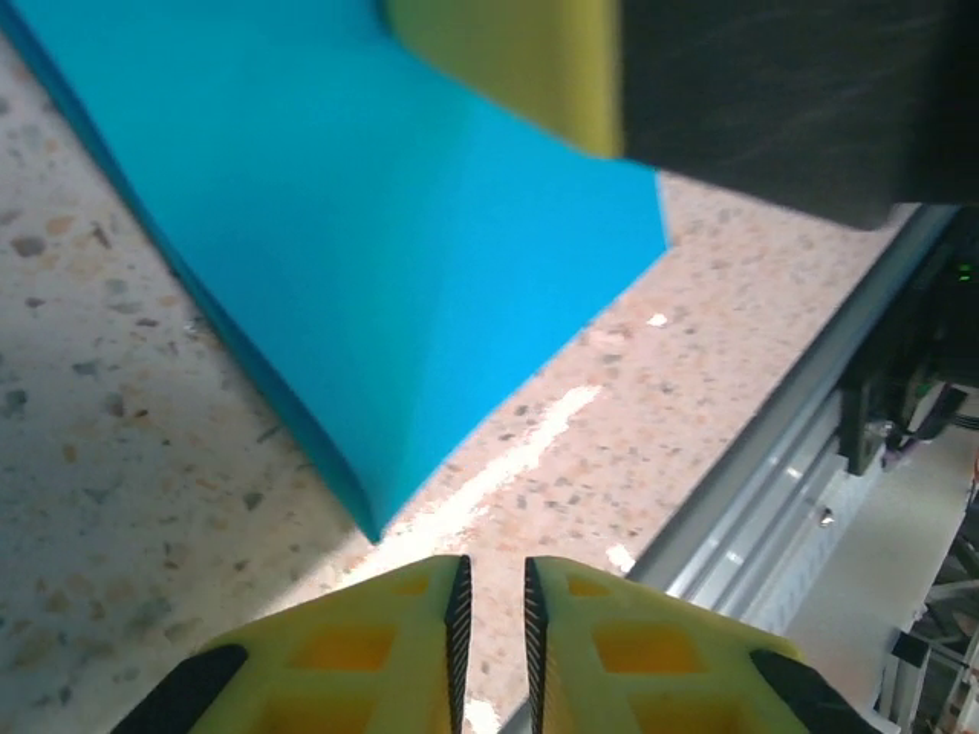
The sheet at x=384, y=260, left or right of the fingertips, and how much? Lining my fingers up with the sheet at x=384, y=260 takes a sideways move of 0.7 inches to the left.
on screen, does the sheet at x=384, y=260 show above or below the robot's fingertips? The sheet at x=384, y=260 appears above the robot's fingertips in the image.
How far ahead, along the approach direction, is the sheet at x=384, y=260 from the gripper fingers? Looking down the gripper's axis, the fingertips are behind the sheet at x=384, y=260 by 0.9 inches.
